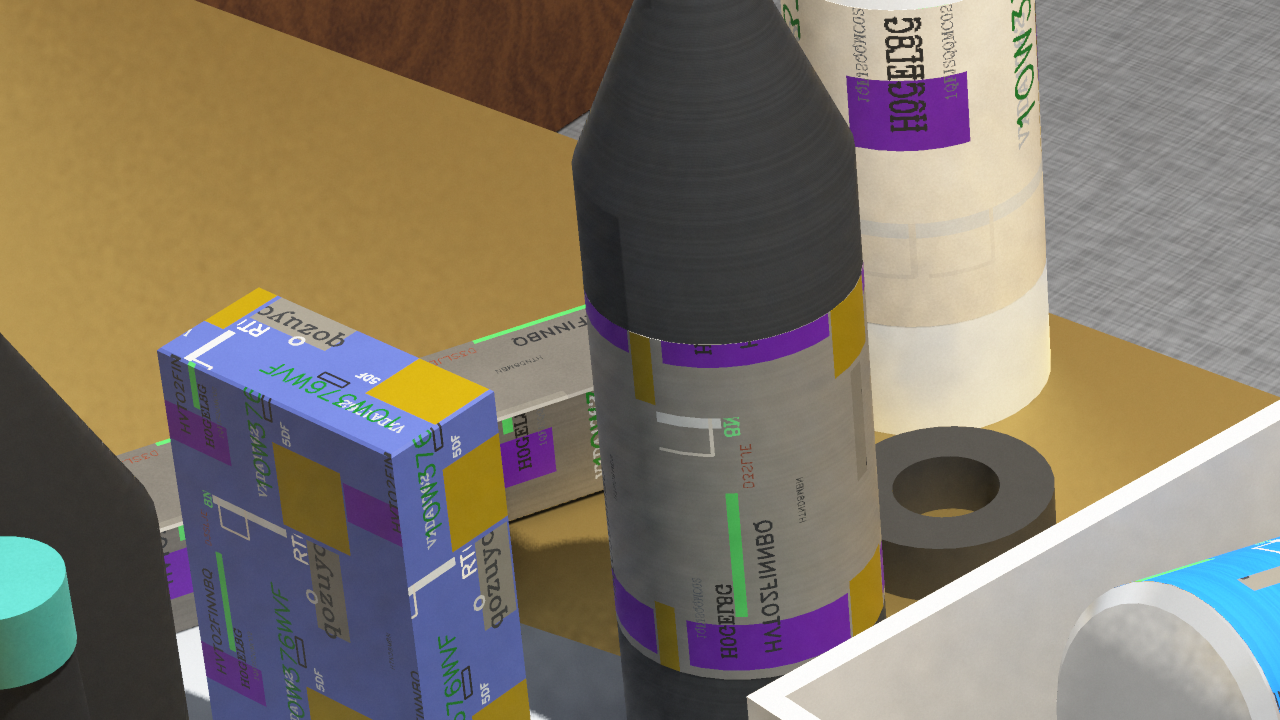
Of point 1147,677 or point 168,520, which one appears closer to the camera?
point 1147,677

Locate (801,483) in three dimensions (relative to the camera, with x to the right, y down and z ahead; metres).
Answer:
(0.044, 0.033, 1.444)

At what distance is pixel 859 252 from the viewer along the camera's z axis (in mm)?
1435

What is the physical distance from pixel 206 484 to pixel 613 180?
0.140 meters

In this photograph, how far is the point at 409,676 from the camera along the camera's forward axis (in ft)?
4.634

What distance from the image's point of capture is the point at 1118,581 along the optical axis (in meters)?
1.312

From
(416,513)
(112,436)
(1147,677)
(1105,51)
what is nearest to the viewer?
(1147,677)

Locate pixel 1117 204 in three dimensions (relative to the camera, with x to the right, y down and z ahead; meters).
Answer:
(0.269, -0.088, 3.013)

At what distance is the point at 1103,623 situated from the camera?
1231mm

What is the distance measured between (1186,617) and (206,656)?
0.363 metres

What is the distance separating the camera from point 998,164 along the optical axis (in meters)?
1.599

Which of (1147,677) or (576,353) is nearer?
(1147,677)

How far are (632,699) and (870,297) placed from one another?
176 millimetres

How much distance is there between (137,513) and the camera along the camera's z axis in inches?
47.59

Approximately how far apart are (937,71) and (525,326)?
0.159 m

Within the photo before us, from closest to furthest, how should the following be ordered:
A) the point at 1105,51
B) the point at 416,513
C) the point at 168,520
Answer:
the point at 416,513
the point at 168,520
the point at 1105,51

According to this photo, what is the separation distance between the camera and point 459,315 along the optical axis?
5.648 ft

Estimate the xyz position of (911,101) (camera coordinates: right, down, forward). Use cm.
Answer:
(8.0, -7.6, 157.7)

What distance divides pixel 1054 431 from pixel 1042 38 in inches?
61.32

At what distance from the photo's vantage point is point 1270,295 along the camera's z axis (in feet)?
9.581

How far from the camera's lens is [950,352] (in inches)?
64.01

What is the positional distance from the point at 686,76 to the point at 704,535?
0.445 feet
